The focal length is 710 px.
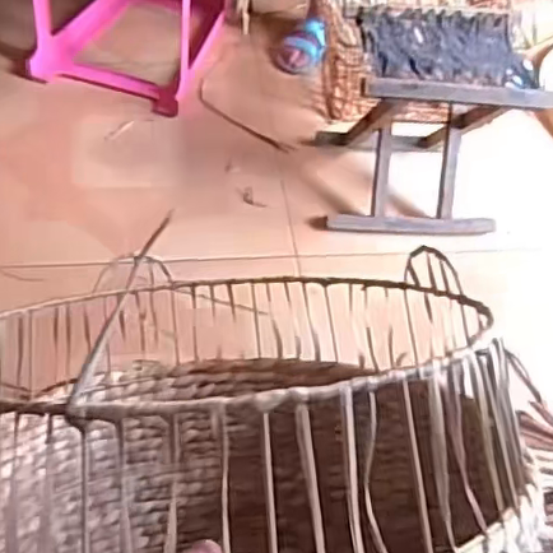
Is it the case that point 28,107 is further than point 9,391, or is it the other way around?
point 28,107

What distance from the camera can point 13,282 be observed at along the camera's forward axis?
111.6cm

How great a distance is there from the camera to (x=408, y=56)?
45.42 inches

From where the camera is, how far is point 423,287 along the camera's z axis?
74.2 cm

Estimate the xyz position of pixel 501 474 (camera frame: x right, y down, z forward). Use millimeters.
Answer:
(153, 136, 497)

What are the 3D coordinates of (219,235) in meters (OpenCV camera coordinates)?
(-0.105, -0.074, 1.280)

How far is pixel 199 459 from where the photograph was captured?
89.2cm

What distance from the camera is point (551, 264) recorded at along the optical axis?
173.5 cm

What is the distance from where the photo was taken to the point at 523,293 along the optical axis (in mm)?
1637

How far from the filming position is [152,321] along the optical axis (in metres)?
0.858

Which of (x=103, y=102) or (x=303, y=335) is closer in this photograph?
(x=303, y=335)

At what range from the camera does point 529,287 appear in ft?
5.660

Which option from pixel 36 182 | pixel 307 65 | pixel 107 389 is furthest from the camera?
pixel 307 65

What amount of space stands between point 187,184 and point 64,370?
0.622 meters

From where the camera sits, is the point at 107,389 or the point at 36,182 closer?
the point at 107,389

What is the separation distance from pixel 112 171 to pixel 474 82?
0.667m

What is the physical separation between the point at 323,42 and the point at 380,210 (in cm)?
52.2

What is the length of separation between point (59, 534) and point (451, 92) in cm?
83.9

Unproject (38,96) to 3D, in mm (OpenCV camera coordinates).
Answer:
(-501, -378, 1461)

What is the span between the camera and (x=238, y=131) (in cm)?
143.9

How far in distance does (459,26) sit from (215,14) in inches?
26.16

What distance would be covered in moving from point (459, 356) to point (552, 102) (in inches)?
33.26

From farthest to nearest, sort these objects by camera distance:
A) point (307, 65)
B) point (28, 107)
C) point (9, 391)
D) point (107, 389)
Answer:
1. point (307, 65)
2. point (28, 107)
3. point (107, 389)
4. point (9, 391)
